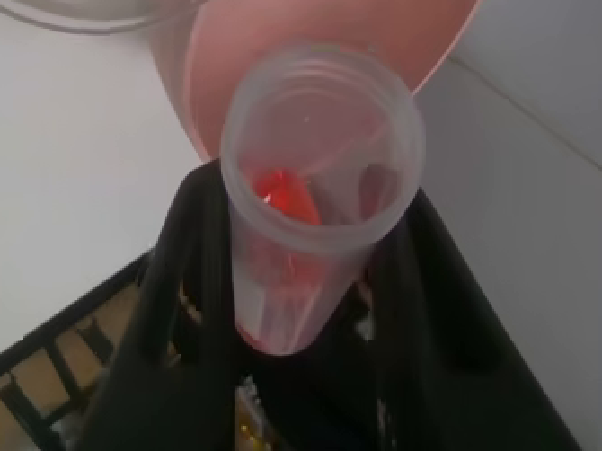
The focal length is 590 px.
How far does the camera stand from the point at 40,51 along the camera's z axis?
21.3 cm

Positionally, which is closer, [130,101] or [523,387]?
[523,387]

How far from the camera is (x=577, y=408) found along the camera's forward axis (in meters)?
0.50

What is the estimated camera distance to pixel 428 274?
97 millimetres

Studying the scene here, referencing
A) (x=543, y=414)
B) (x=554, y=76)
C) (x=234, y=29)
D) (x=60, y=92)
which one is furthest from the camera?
(x=554, y=76)

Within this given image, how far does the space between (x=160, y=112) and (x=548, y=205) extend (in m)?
0.29

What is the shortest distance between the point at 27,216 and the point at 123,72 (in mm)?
87

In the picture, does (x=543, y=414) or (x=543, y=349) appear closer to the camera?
(x=543, y=414)

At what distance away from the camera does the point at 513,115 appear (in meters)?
0.42

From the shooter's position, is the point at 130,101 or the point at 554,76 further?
the point at 554,76

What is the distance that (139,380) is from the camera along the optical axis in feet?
0.26

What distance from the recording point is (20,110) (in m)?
0.23

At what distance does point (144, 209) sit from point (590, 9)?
26.5 cm

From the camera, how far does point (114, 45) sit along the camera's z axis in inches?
9.26

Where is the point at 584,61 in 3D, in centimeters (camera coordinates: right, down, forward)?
(15.9, -9.3, 34.0)

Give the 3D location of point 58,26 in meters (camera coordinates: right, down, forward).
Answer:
(-0.089, -0.073, 0.205)

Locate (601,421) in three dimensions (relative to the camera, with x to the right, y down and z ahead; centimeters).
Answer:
(23.3, 15.3, 48.0)

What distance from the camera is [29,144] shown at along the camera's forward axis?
0.24 meters

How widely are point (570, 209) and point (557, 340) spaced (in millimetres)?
119

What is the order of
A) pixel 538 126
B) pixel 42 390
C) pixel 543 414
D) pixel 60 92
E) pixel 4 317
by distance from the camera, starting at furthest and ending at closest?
1. pixel 42 390
2. pixel 538 126
3. pixel 4 317
4. pixel 60 92
5. pixel 543 414

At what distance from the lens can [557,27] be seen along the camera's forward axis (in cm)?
34.0

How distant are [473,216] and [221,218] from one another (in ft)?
1.39

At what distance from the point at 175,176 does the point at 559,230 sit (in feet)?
0.92
